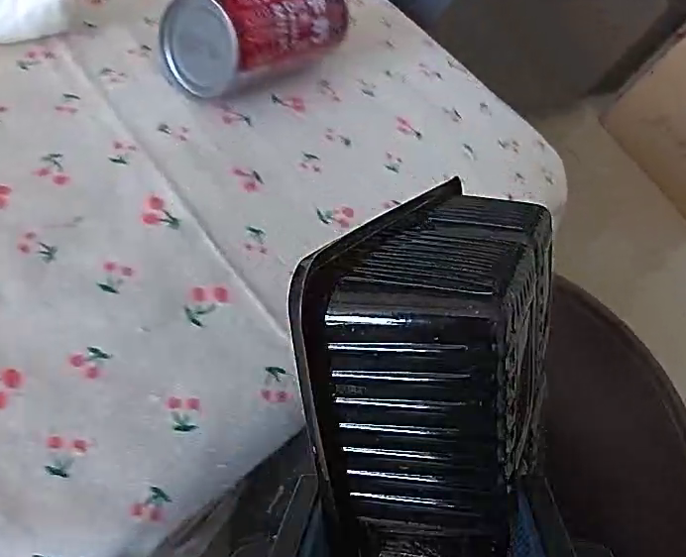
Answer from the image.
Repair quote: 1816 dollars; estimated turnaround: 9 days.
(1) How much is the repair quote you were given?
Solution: The repair quote is 1816 dollars.
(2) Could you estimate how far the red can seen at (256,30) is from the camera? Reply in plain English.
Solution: In camera coordinates, the red can seen at (256,30) has a depth of 25.1 centimetres.
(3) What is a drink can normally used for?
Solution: It is used to hold a beverage and keep it sealed until someone drinks it.
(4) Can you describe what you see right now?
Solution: I see a ribbed black plastic container held up in front of me, beside a table with a cherry-print cloth and a red can lying on its side.
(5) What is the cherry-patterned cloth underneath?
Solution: A red and silver can.
